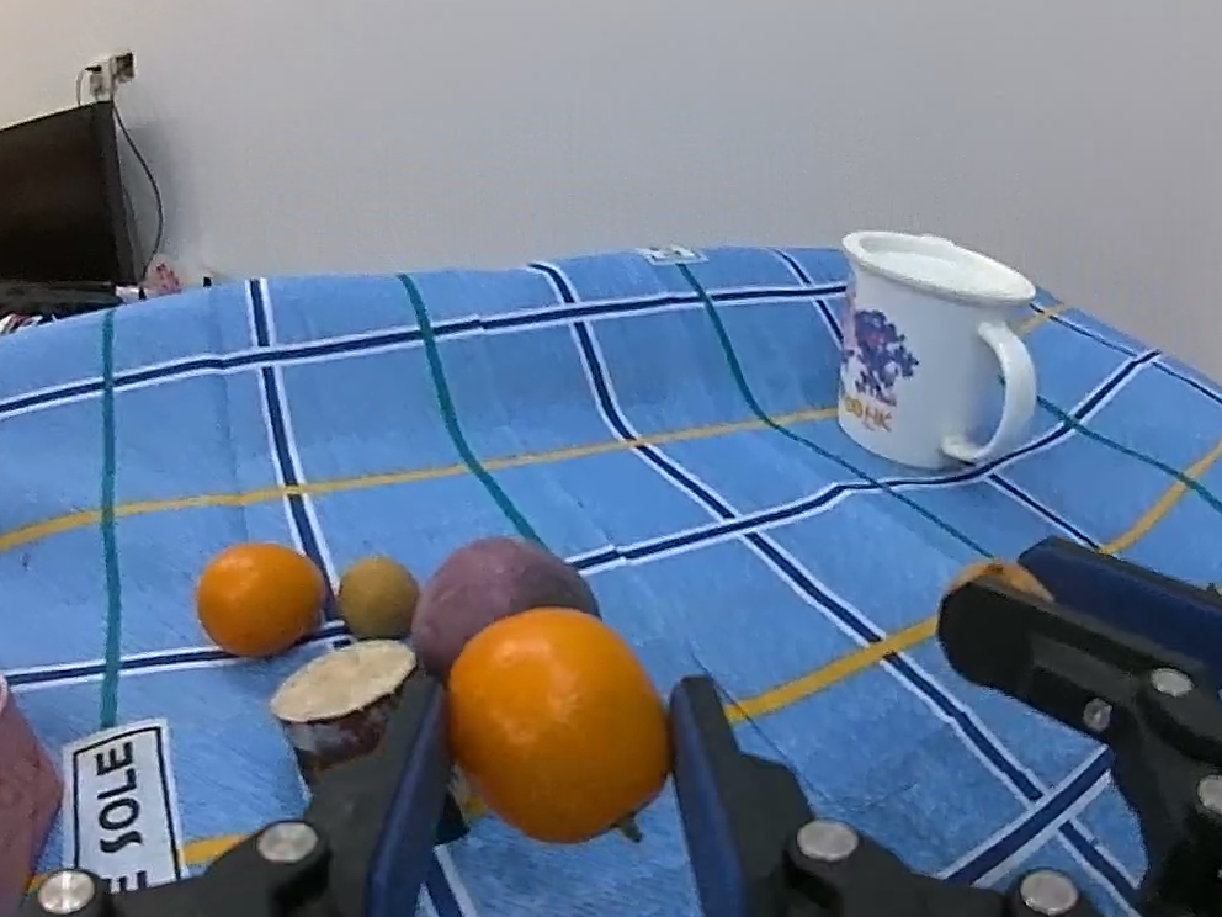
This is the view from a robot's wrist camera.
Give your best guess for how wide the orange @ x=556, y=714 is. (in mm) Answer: approx. 32 mm
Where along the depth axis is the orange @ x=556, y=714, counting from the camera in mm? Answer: approx. 109 mm
